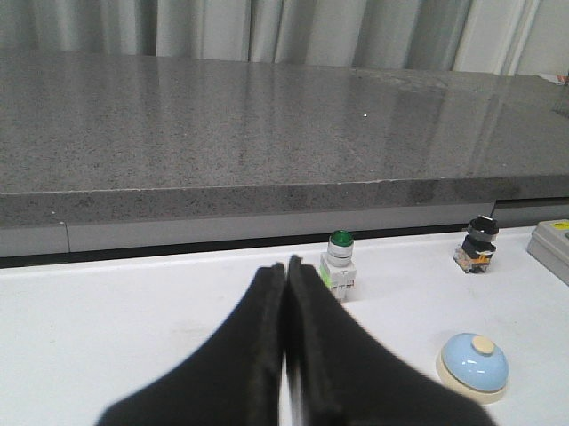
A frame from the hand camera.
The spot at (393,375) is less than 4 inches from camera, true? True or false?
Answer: True
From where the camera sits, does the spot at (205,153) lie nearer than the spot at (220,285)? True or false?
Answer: False
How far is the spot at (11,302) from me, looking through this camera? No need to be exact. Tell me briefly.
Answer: That's 17 inches.
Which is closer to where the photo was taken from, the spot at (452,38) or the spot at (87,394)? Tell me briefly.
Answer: The spot at (87,394) is the nearer one.
